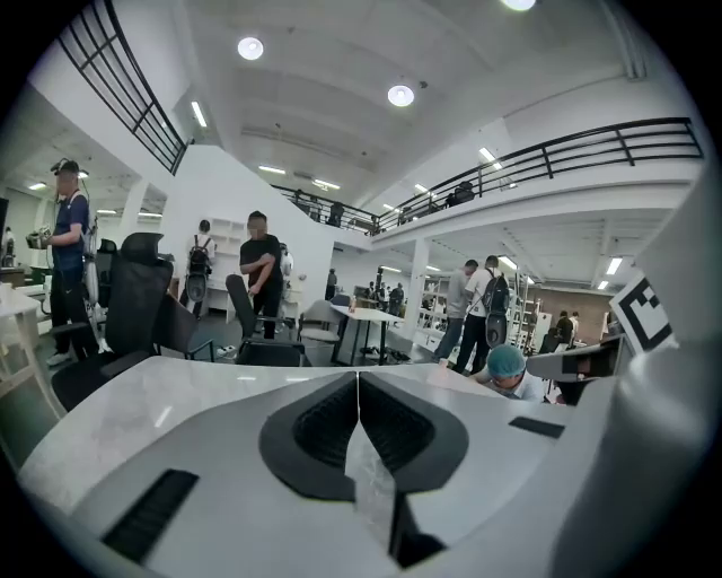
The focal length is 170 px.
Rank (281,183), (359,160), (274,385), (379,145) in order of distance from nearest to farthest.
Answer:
1. (274,385)
2. (379,145)
3. (359,160)
4. (281,183)

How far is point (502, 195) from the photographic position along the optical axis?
1797 millimetres

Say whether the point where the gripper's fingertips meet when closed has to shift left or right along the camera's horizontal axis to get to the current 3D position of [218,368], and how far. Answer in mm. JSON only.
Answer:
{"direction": "left", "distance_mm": 419}

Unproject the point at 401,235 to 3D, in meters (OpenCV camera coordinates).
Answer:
(1.111, -1.378, 4.076)

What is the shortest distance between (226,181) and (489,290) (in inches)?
186.22

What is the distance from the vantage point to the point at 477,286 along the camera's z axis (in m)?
1.871

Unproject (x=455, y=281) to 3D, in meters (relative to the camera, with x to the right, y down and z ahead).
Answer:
(1.392, -0.122, 2.207)

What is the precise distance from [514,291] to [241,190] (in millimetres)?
4822

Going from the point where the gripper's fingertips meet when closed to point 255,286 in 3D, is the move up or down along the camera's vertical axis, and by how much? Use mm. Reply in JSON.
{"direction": "up", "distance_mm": 93}

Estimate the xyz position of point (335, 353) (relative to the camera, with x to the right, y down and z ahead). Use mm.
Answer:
(-261, 790, 2026)

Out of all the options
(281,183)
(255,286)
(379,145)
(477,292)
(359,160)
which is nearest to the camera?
(255,286)

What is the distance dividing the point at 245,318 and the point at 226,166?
12.062 feet

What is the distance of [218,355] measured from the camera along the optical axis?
1.483 metres

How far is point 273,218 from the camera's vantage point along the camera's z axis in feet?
9.878

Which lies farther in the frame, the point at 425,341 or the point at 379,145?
the point at 379,145

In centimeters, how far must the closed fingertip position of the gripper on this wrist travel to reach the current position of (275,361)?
102.6

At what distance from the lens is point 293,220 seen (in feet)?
10.505

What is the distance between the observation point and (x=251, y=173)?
8.865 ft

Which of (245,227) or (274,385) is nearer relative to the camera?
(274,385)

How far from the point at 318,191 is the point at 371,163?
9.706 ft

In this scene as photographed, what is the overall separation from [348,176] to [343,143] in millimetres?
1680

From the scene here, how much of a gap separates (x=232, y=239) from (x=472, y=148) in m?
6.197

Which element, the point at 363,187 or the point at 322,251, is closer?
the point at 322,251

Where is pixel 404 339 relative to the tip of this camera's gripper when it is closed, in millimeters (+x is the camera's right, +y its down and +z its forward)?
(1117, 1103, 3735)

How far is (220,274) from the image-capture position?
2.681 m

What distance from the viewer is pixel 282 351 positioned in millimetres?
937

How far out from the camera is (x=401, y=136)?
13.261ft
